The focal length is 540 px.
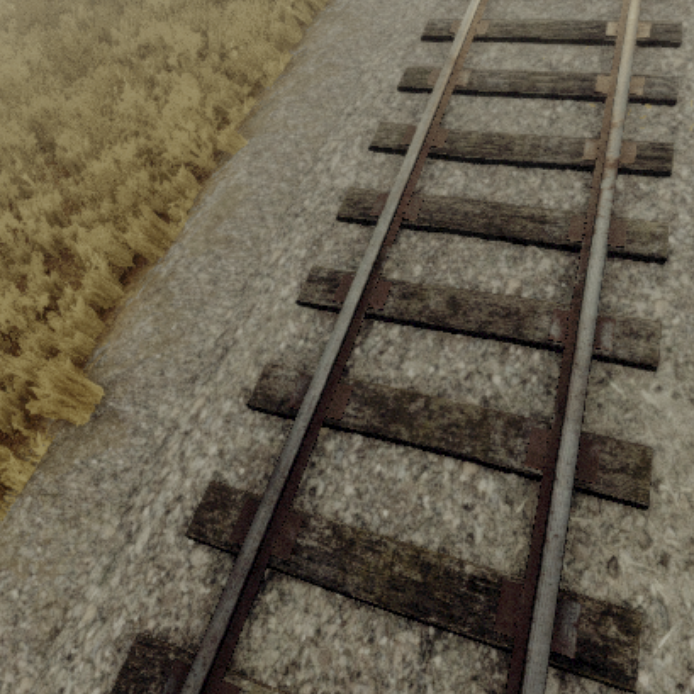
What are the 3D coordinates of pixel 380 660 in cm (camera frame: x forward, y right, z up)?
(273, 18, -167)

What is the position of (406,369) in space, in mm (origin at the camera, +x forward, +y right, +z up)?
(3906, 396, -177)

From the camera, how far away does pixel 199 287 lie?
15.6 feet

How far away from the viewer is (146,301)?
477 centimetres

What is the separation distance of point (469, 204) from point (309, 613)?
3491mm

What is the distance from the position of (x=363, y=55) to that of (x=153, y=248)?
3.54 meters

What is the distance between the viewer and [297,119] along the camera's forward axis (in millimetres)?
6218

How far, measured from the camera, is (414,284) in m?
4.32

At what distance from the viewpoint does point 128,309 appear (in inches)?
196

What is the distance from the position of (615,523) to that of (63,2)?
36.6ft

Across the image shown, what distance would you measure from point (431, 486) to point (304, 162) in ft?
12.2

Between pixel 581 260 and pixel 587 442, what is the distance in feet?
5.01

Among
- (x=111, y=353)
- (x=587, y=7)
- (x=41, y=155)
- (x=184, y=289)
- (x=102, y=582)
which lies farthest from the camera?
(x=41, y=155)

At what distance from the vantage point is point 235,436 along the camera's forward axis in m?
3.62

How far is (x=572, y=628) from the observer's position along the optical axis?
2.76m

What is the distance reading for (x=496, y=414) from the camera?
3579 mm

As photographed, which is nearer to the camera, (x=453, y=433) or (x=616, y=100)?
(x=453, y=433)

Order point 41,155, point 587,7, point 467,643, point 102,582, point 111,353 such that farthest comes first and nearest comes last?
point 41,155 > point 587,7 > point 111,353 > point 102,582 > point 467,643

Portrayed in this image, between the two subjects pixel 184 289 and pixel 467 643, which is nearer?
pixel 467 643

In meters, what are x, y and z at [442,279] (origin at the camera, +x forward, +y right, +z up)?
(4.41, 0.70, 0.49)

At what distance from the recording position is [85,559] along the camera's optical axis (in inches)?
128

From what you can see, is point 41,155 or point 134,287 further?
point 41,155

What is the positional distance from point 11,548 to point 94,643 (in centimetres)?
103
